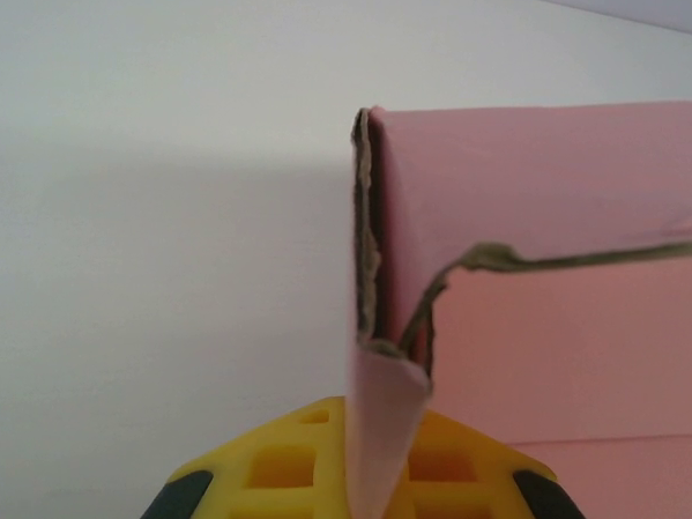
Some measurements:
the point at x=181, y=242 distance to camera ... 8.7 inches
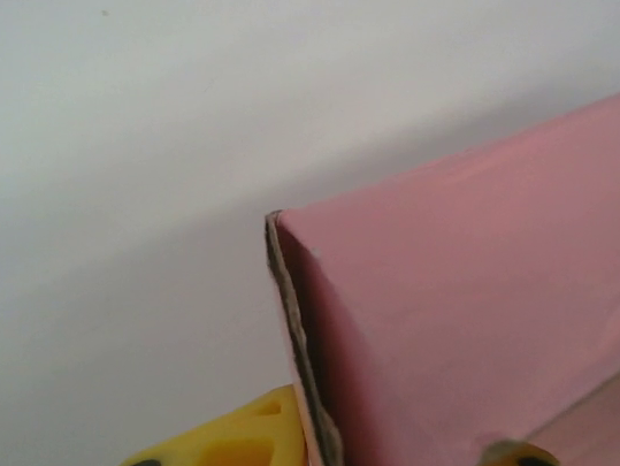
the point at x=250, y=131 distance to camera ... 7.5 inches
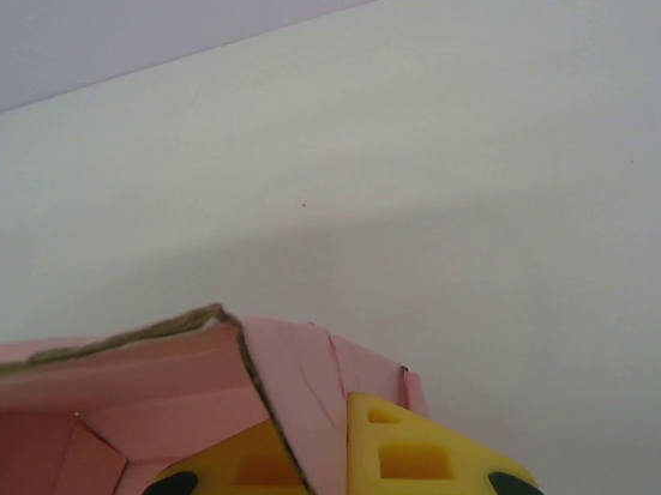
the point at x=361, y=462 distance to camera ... 2.7 inches
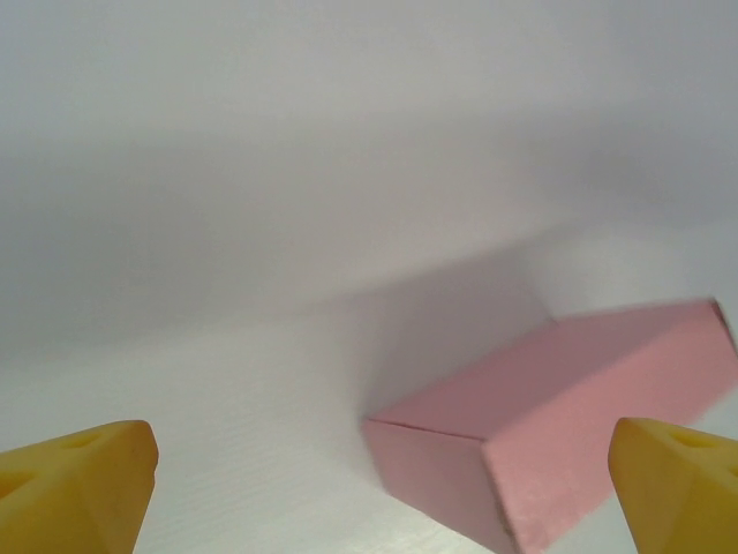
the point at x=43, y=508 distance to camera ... 2.5 inches
